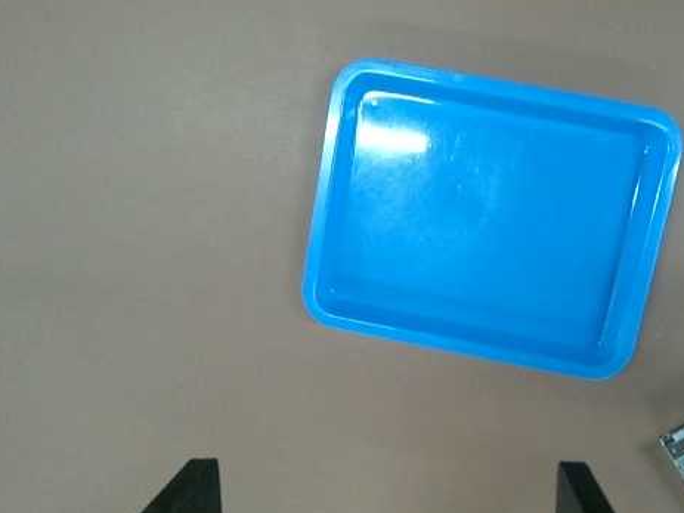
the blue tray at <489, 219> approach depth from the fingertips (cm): 42.2
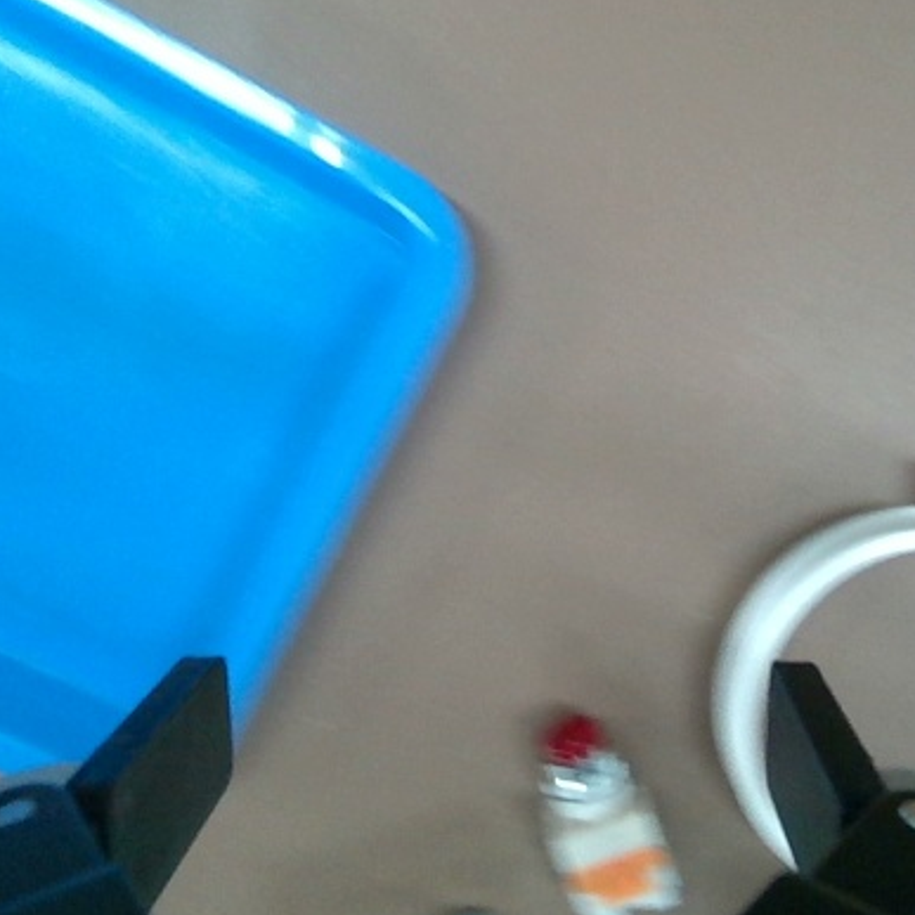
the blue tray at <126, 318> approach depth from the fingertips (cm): 18.7
